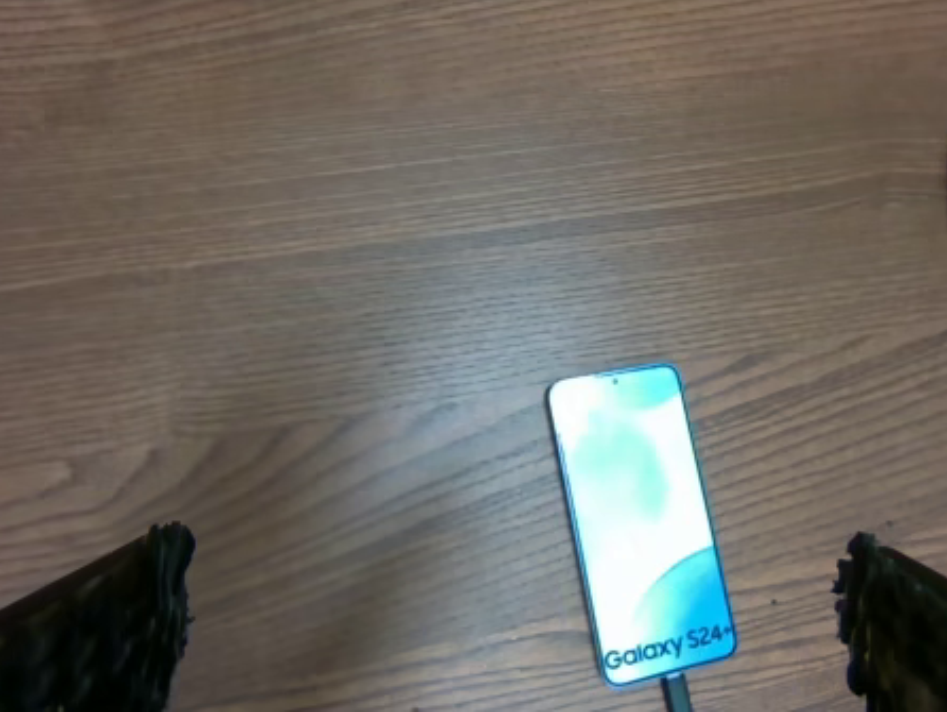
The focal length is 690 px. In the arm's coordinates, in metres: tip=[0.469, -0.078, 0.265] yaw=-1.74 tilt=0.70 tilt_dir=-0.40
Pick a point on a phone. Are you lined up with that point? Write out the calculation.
Phone: at (659, 608)
Where the gripper would land if lowered straight down: (418, 508)
Offset right in the picture ≈ 0.124 m
Offset up in the picture ≈ -0.050 m
Picture right, in the arm's axes = (cos(yaw), sin(yaw)) = (cos(-1.74), sin(-1.74)) = (-0.168, -0.986)
Picture up, in the arm's axes = (-sin(yaw), cos(yaw)) = (0.986, -0.168)
Move = offset right · picture right + offset up · picture up = 0.124 · (-0.168, -0.986) + (-0.050) · (0.986, -0.168) = (-0.070, -0.114) m
Target = tip + move = (0.469, -0.078) + (-0.070, -0.114) = (0.399, -0.192) m
Length of the move = √((-0.070)² + (-0.114)²) = 0.134 m
Lined up (within 0.02 m)? 0.134 ≥ 0.02, so no
